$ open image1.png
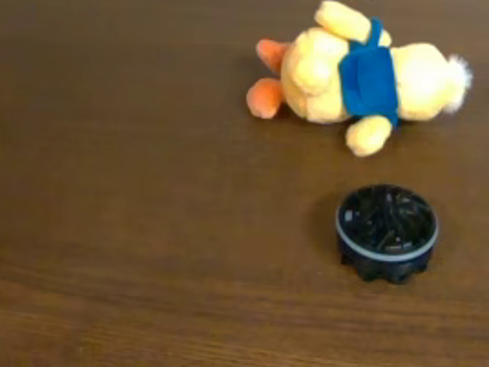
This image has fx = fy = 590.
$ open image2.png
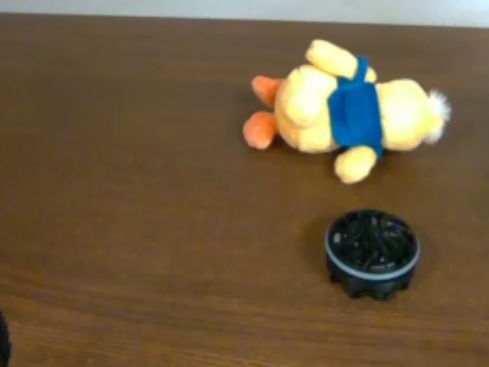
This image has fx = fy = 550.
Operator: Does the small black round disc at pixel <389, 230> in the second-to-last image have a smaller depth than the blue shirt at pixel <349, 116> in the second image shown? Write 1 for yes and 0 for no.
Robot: 1
